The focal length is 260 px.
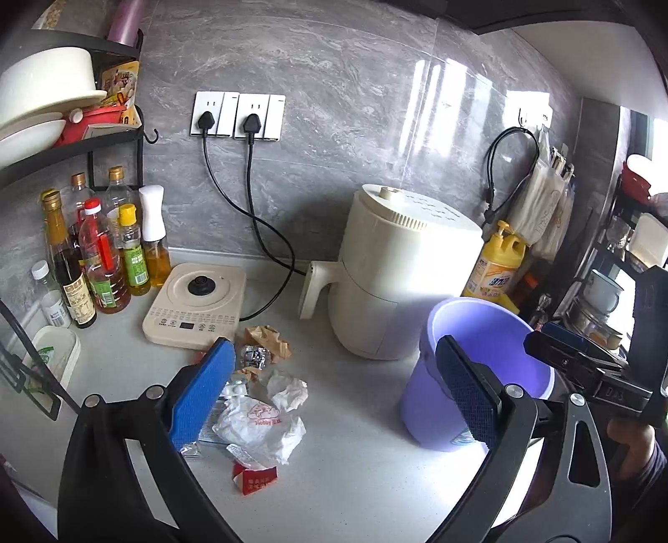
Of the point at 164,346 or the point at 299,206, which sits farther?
the point at 299,206

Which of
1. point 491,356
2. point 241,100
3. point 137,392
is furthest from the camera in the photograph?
point 241,100

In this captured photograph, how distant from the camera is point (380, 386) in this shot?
37.5 cm

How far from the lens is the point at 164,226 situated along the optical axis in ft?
1.543

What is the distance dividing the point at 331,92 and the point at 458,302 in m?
0.415

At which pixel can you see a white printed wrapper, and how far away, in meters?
[259, 425], 0.251 meters

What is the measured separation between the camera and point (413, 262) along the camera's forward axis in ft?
1.059

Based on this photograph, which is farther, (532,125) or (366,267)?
(532,125)

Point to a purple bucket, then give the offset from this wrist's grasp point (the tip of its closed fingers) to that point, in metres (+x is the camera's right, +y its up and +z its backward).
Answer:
(479, 334), offset (0.227, -0.068, -0.211)

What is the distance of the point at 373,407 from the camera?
13.36 inches

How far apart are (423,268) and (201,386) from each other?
0.998 feet

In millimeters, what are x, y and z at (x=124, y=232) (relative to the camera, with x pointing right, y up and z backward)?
(-383, 66, -352)

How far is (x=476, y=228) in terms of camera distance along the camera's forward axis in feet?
1.140

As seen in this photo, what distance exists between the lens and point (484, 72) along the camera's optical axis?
0.374 m

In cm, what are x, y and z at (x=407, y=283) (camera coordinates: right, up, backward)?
(10.1, -2.1, -33.7)

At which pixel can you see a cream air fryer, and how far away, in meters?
[397, 267], 0.328 meters

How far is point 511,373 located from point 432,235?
244 mm

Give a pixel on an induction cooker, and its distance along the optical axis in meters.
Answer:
[196,304], 0.408 meters

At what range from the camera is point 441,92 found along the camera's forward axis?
0.404 m

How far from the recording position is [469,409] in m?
0.074

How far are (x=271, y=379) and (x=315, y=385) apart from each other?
69mm

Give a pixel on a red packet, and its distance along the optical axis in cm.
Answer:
(254, 478), 20.7 cm
